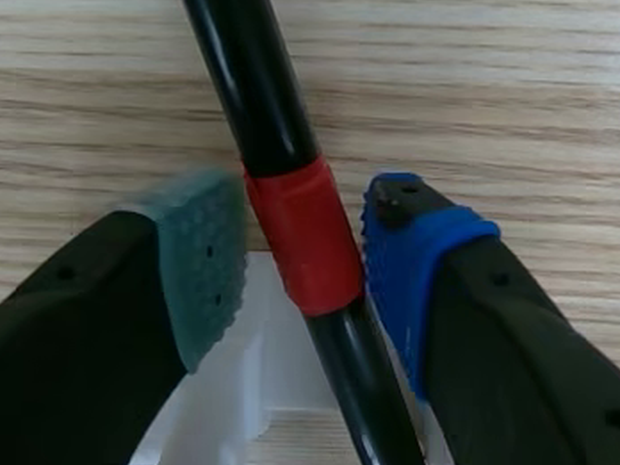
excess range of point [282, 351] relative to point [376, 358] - 0.8 in
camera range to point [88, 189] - 5.9 in
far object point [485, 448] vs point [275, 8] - point [275, 8]
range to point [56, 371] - 3.2 in
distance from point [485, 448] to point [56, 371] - 1.9 in
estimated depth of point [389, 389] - 4.7 in
